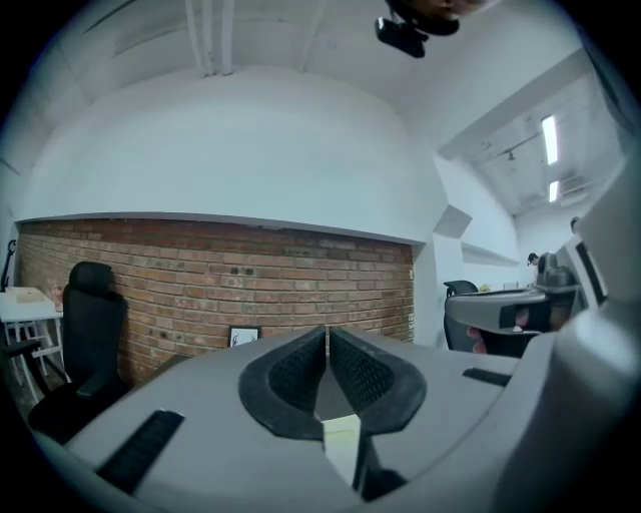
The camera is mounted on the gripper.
1. how far is it the surface at x=324, y=149 to the surface at x=296, y=324
In cm, please.
94.8 cm
2. Check whether the distance from the camera to the surface at x=324, y=149 is below 32 cm.
nope
3. Tell me if the surface at x=449, y=166 is beyond 40 cm from the camera.
yep
4. Work out how much farther the surface at x=370, y=183 lies from the camera than the surface at x=188, y=226 does. In cm, please.
20.3 cm
